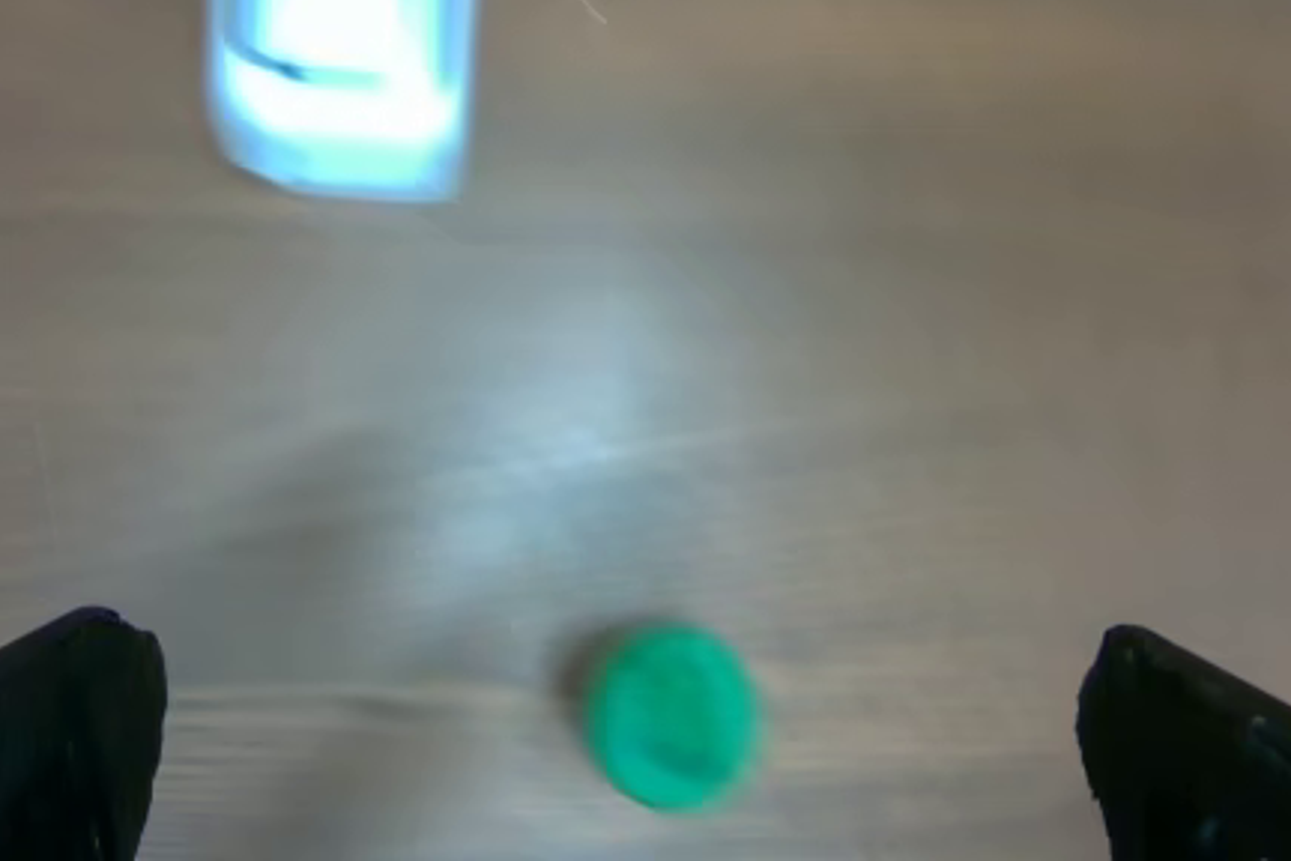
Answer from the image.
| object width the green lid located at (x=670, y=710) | 2.6 inches |
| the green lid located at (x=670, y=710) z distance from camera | 14.0 inches |
